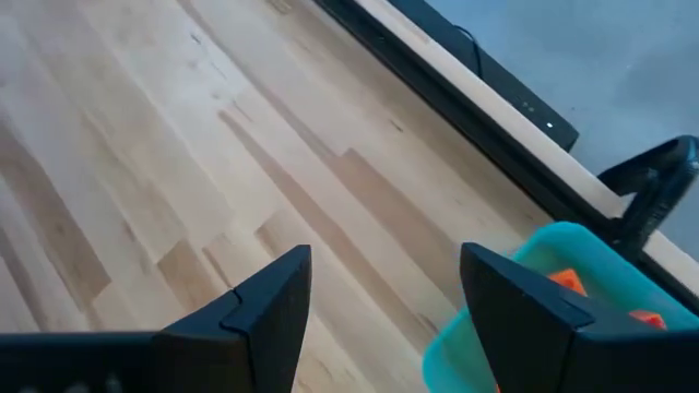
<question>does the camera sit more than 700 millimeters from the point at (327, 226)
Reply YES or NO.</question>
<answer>NO</answer>
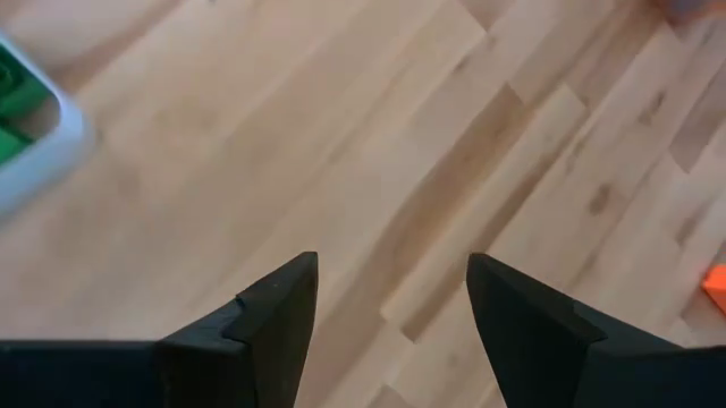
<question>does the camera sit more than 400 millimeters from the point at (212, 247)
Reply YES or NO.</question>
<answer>NO</answer>
